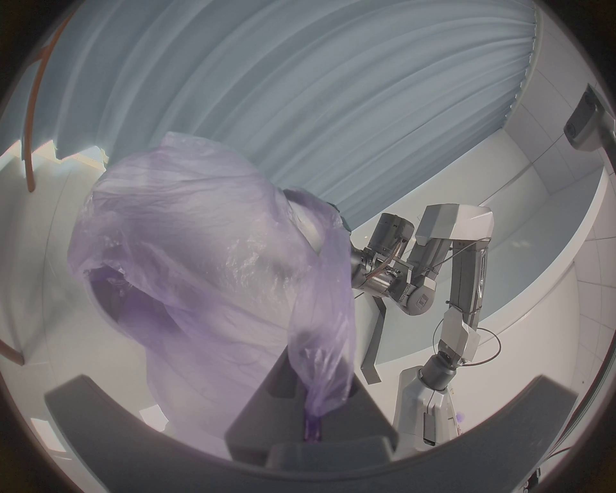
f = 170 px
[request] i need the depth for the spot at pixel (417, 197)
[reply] 63.5 inches
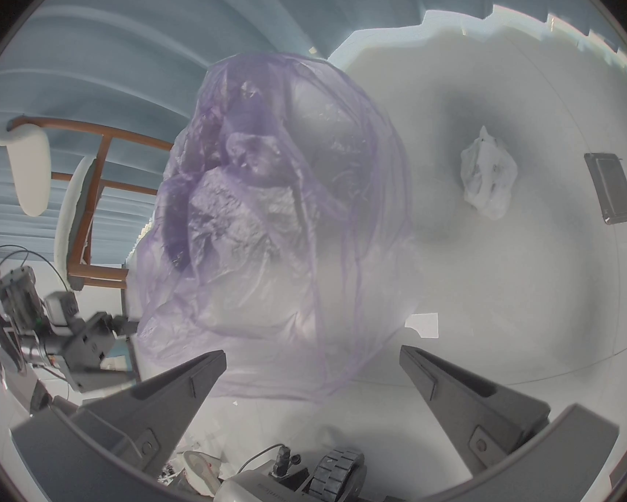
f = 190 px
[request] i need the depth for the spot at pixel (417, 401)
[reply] 8.2 inches
